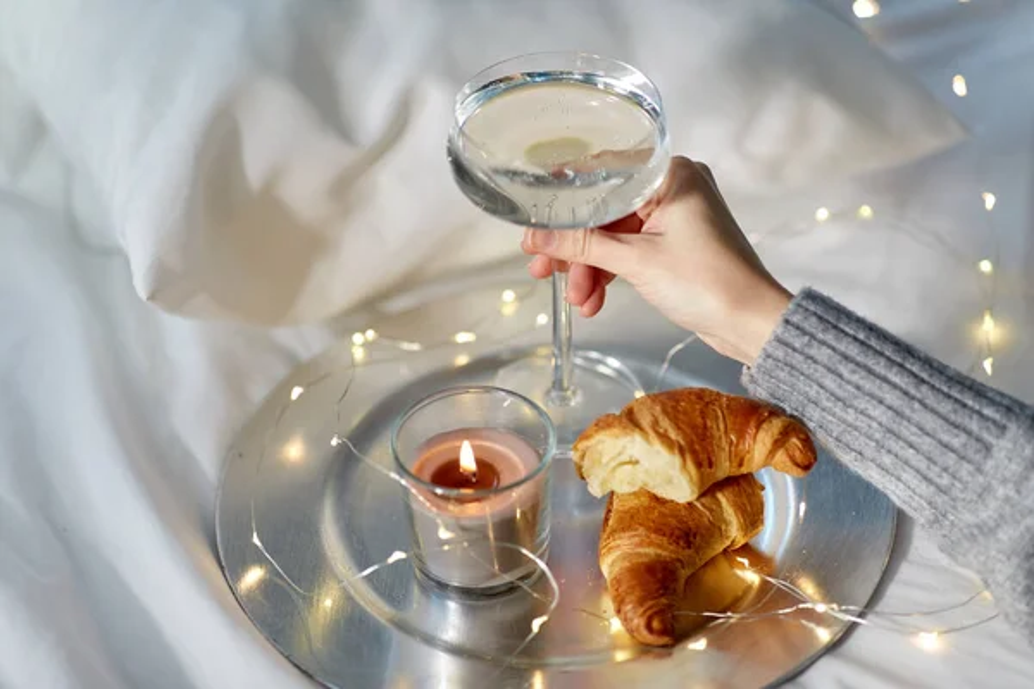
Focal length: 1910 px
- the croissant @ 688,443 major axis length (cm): 10.3
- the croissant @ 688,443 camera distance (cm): 83.0
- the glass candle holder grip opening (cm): 6.3
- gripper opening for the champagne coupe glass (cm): 8.6
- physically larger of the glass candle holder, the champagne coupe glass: champagne coupe glass
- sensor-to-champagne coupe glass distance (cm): 78.6
